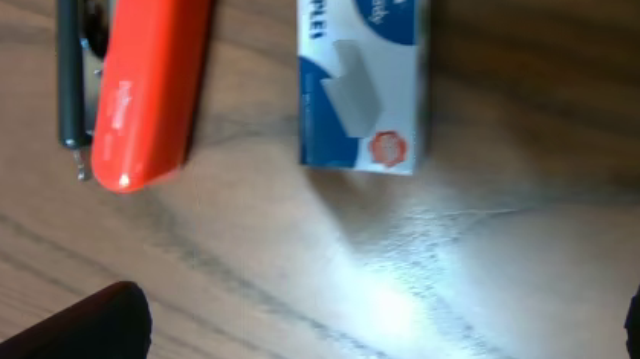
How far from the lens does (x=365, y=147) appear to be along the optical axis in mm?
119

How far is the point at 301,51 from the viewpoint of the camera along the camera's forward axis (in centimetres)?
12.1

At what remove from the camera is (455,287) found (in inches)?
5.32

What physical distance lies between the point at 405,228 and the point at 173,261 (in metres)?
0.078

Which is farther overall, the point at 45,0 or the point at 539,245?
the point at 45,0

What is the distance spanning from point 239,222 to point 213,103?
0.036 metres

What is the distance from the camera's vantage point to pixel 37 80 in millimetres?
170

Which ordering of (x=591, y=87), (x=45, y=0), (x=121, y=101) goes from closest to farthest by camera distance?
(x=591, y=87) → (x=121, y=101) → (x=45, y=0)

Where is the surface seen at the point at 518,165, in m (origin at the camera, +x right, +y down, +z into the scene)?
(0.051, -0.003, 0.121)

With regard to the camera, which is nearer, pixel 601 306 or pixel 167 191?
pixel 601 306

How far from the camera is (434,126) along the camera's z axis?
0.416ft

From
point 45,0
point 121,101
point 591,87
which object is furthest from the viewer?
point 45,0

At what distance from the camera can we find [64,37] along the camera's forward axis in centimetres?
13.8

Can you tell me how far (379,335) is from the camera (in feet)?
0.482

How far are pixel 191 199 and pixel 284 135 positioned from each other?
3.8cm

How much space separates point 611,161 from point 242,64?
102 mm

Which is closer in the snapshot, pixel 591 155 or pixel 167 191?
pixel 591 155

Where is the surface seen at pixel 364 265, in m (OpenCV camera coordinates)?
(0.013, 0.024, 0.143)

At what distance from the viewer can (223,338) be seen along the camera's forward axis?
0.168m

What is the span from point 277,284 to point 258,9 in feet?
0.265

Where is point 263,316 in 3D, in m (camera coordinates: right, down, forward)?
(-0.017, 0.042, 0.160)

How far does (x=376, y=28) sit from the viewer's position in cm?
11.1

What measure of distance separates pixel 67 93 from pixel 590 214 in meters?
0.142
